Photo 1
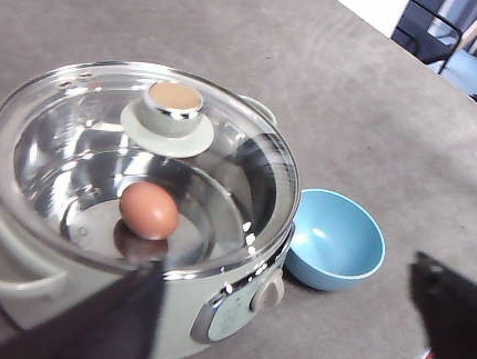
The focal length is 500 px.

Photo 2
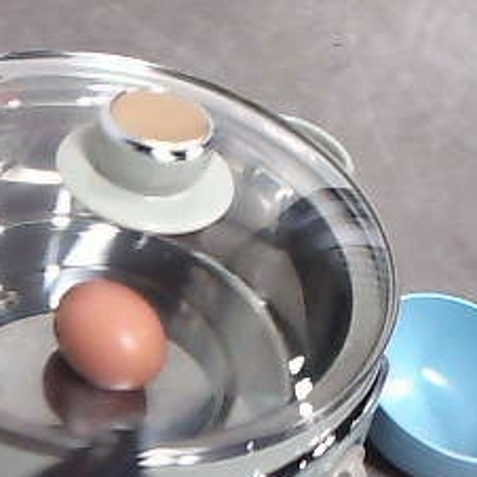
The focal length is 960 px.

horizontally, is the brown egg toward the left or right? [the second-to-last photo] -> left
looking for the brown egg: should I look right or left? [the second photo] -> left
